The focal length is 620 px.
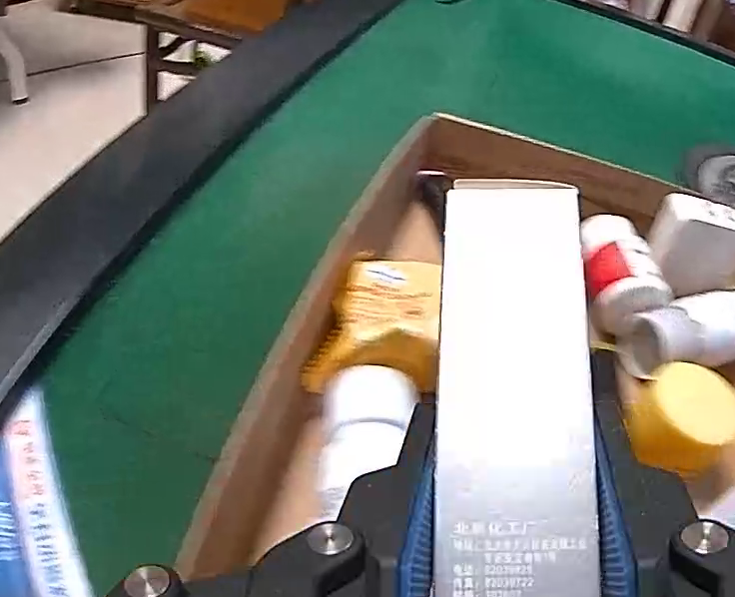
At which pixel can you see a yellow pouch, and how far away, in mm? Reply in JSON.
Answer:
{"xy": [378, 308], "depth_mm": 224}

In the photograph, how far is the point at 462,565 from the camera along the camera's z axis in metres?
0.09

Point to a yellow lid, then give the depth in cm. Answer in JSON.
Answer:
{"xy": [684, 411], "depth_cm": 19.5}

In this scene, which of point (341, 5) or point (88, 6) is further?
point (88, 6)

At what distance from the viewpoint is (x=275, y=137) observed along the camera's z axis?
36.0 cm

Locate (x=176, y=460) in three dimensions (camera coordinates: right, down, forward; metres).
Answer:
(-0.070, 0.057, 0.206)

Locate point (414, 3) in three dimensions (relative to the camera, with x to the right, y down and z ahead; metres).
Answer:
(0.037, -0.301, 0.579)

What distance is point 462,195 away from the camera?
0.402 feet

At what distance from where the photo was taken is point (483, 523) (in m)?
0.09

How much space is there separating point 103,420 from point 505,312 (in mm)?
168

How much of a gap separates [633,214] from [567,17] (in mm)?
433

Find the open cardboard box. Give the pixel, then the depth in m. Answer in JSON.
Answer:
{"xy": [260, 417], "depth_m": 0.185}

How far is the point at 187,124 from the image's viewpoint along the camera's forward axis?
1.149 ft

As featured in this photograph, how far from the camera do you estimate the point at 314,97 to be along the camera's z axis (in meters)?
0.40

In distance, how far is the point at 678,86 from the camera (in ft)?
1.78

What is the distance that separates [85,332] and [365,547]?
7.93 inches

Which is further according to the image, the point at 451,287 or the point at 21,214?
the point at 21,214

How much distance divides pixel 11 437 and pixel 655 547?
21.8cm

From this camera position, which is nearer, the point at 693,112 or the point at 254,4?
the point at 693,112

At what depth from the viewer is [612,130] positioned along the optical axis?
1.435ft
